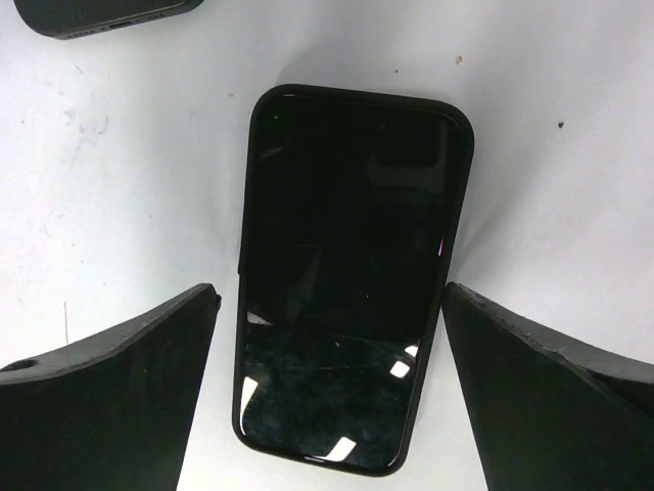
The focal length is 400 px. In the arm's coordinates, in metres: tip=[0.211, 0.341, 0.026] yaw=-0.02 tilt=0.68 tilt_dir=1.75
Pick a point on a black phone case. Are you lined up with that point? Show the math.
Black phone case: pixel (353, 276)
Spot straight below the gripper: (330, 284)
Error right in the image ≈ 0.009 m
Error up in the image ≈ 0.004 m
Image right, in the arm's axes = (cos(yaw), sin(yaw)) = (cos(-0.02), sin(-0.02)) = (1.000, -0.020)
Image up, in the arm's axes = (-sin(yaw), cos(yaw)) = (0.020, 1.000)
Move = error right · image right + error up · image up = 0.009 · (1.000, -0.020) + 0.004 · (0.020, 1.000) = (0.009, 0.004) m
New position = tip + move = (0.211, 0.341) + (0.009, 0.004) = (0.220, 0.345) m
Distance to move = √(0.009² + 0.004²) = 0.010 m
Lined up (within 0.02 m)? 0.010 < 0.02, so yes
